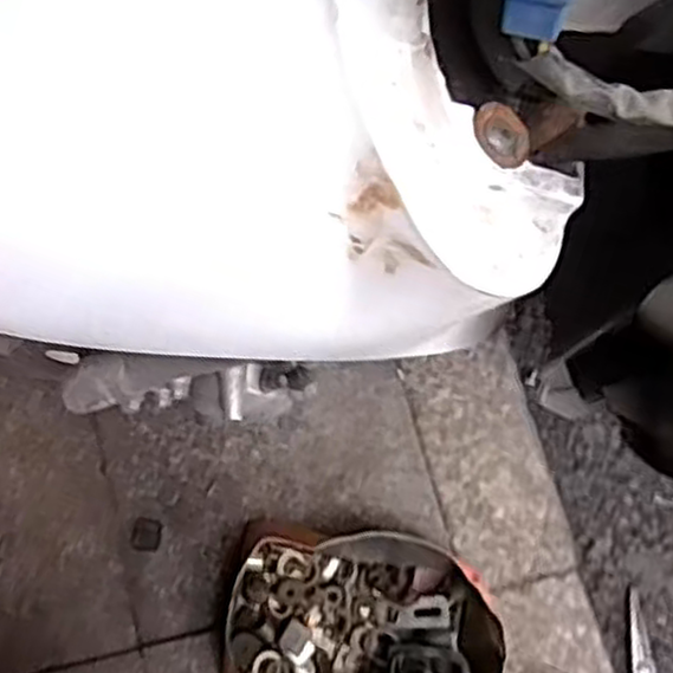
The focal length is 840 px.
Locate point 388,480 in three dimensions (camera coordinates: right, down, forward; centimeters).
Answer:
(4.3, 13.1, 84.6)

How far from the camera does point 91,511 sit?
783 mm

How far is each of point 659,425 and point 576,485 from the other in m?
0.464

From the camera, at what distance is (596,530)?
88.3cm

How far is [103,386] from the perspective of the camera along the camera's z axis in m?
0.533

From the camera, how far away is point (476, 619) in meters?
0.806

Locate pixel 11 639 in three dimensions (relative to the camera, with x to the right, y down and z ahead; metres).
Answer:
(-0.287, 0.264, 0.746)

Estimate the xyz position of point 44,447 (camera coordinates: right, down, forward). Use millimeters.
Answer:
(-276, 105, 782)

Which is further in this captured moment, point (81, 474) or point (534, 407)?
point (534, 407)

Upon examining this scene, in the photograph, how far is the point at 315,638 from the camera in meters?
0.804

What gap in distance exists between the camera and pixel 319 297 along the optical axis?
1.137 feet

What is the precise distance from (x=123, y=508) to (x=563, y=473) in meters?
0.419

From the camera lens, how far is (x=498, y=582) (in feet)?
2.812

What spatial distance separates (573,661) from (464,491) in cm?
16.7

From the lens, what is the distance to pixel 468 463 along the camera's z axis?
866 millimetres

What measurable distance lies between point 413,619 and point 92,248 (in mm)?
551

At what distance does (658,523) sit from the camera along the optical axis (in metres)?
0.889

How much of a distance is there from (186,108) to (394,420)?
57.0cm

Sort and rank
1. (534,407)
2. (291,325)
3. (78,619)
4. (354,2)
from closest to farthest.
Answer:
(354,2)
(291,325)
(78,619)
(534,407)

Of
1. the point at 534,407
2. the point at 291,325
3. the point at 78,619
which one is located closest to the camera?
the point at 291,325

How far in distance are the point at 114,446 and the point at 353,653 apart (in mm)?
276

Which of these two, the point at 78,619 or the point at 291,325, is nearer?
the point at 291,325
